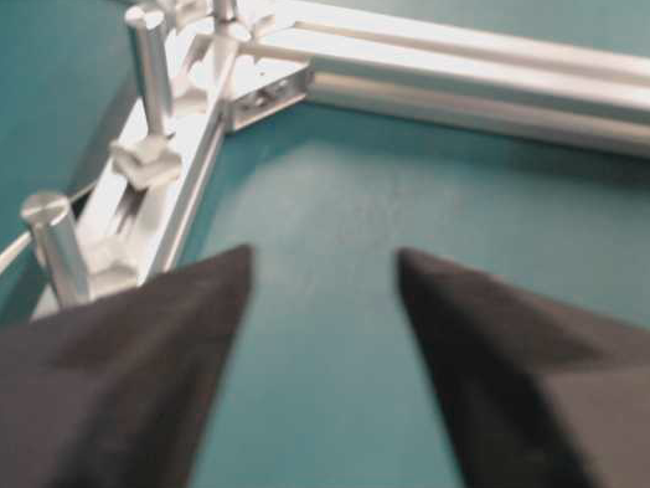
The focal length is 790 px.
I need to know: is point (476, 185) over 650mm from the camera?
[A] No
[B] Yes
A
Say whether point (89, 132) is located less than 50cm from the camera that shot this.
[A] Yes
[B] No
A
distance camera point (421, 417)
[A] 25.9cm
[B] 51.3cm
A
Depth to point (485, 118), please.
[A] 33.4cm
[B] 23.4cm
A
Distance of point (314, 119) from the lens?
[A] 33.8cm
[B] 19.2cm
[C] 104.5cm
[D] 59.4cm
A
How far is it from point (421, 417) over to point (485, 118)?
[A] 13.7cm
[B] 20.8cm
A
